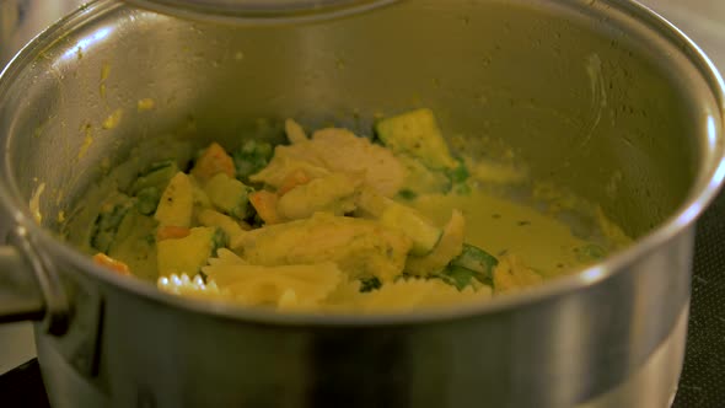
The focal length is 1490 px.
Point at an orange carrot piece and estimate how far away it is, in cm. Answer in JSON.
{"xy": [213, 164], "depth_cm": 51.4}
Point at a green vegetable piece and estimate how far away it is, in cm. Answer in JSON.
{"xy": [417, 138], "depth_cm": 52.8}
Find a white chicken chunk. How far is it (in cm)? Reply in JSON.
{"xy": [328, 245], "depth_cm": 46.6}
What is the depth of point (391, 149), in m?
0.53
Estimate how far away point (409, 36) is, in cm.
51.2
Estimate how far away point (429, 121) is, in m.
0.53
